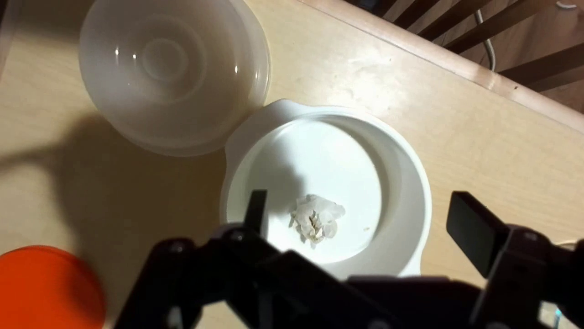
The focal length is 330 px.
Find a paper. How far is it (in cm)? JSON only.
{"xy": [317, 217], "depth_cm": 40.8}
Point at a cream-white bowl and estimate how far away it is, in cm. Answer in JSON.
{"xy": [401, 246], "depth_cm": 36.9}
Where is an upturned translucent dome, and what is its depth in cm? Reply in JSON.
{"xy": [173, 77], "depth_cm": 33.6}
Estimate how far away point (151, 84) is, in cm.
33.4
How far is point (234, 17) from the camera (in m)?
0.349
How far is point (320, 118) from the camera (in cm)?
36.6
